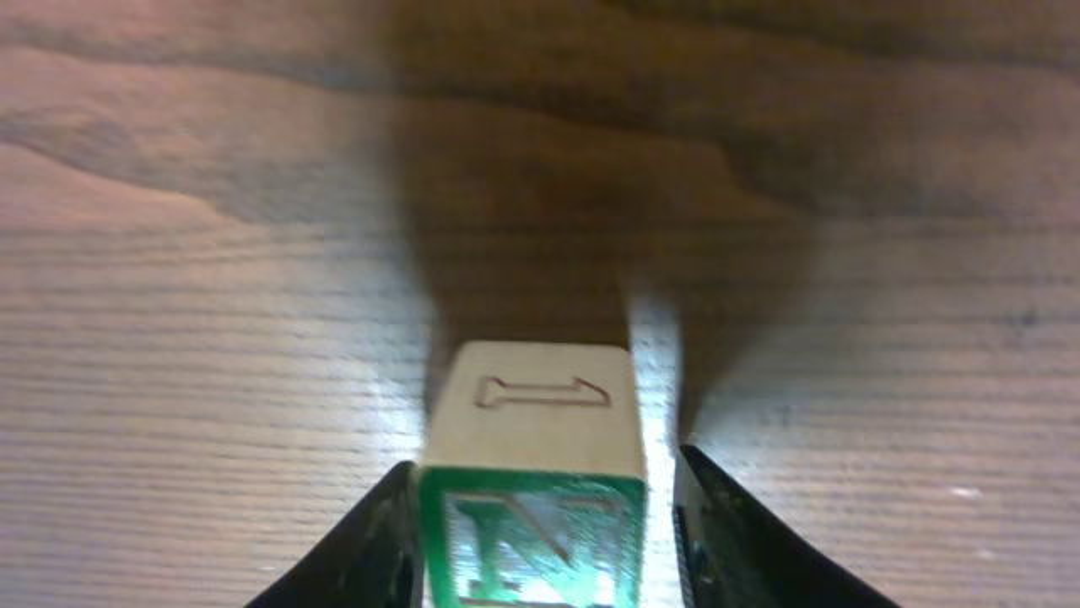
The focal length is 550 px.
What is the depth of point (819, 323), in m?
0.09
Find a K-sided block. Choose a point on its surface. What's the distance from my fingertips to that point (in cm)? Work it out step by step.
Where the fingertips would meet: at (533, 502), depth ≈ 9.5 cm
K-sided block: at (534, 461), depth ≈ 7.2 cm
Forward = object depth − fingertip depth = 7.2 − 9.5 = -2.3 cm
Right of the fingertips ≈ 0.0 cm
Down from the fingertips ≈ -1.4 cm
Straight-line distance = √(forward² + right² + down²) = √((-2.3)² + 0.0² + (-1.4)²) = 2.7 cm
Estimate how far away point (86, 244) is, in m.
0.09
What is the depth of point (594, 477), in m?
0.07
